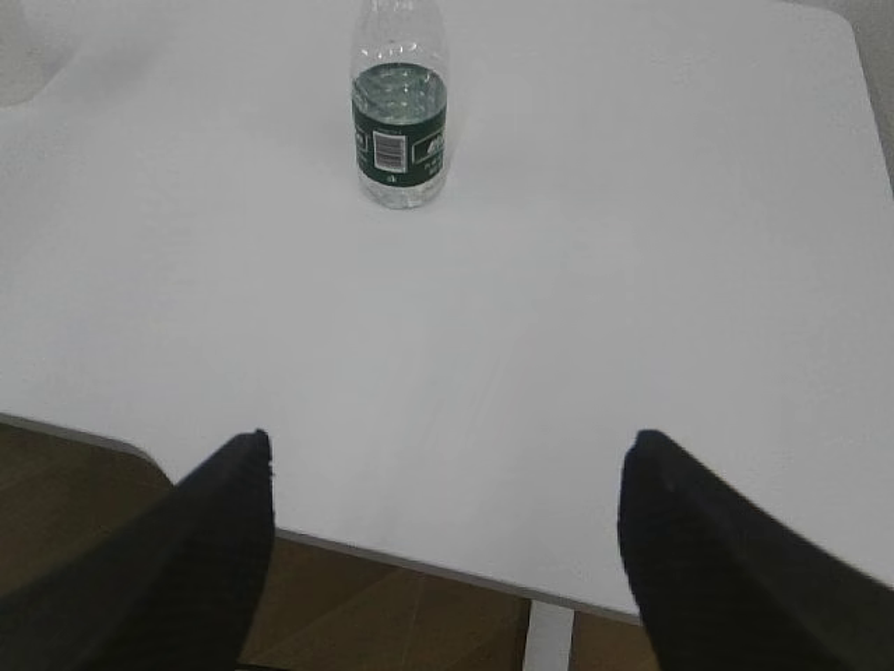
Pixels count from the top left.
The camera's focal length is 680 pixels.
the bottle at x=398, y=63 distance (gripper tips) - 30.8 centimeters
